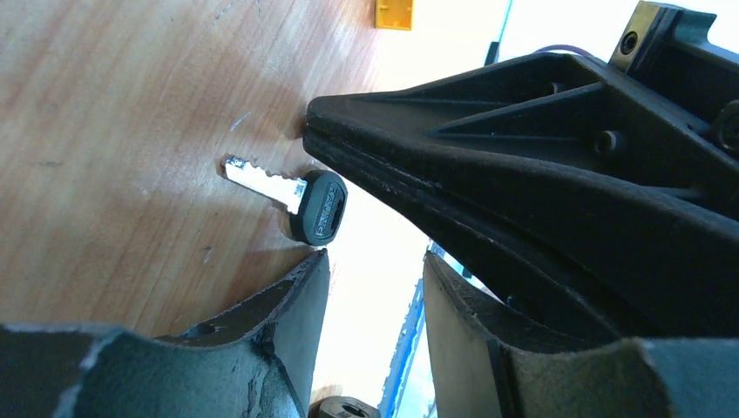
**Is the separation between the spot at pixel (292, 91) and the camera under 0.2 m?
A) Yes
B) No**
A)

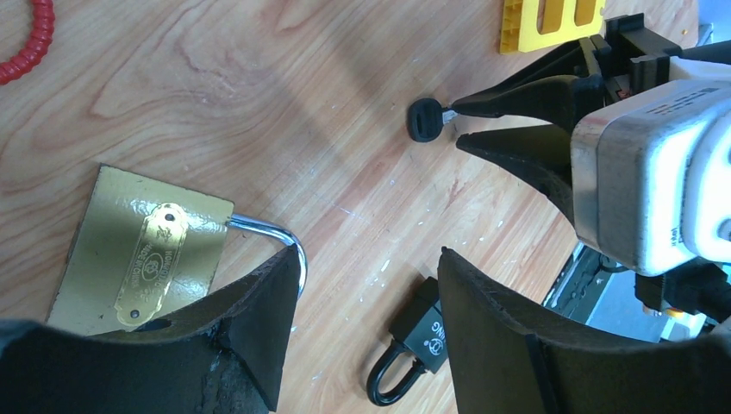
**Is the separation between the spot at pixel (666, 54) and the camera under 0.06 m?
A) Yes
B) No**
B)

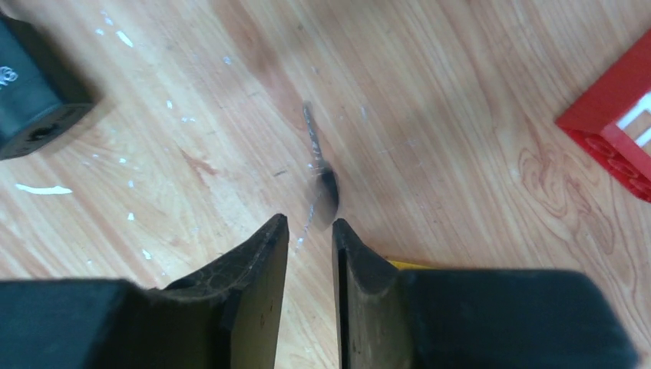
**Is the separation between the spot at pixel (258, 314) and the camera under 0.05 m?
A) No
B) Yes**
A)

